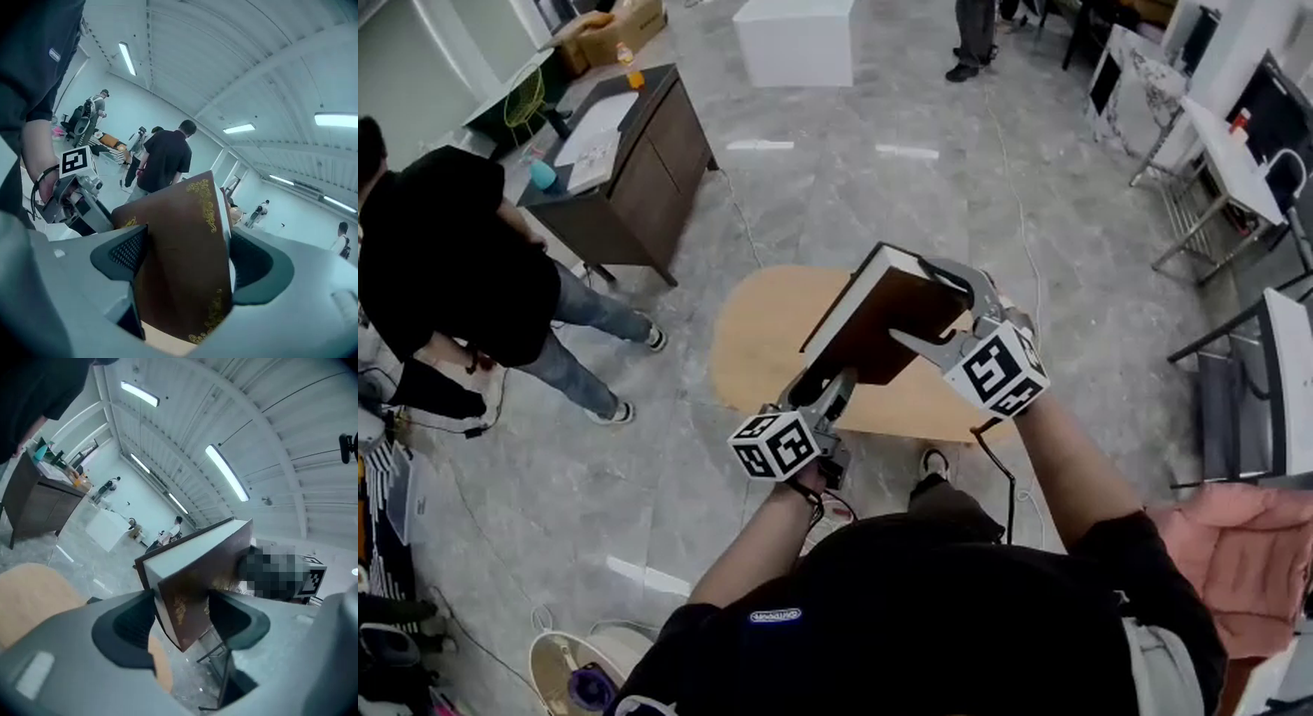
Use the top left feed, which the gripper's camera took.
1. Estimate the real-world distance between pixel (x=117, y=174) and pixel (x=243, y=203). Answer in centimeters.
518.5 cm
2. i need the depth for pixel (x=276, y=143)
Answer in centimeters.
192.3 cm
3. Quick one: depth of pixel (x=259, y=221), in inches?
149.0 in
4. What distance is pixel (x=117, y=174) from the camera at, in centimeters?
264.3 cm
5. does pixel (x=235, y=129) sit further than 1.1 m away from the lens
yes
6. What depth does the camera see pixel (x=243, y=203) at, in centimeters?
441.7 cm
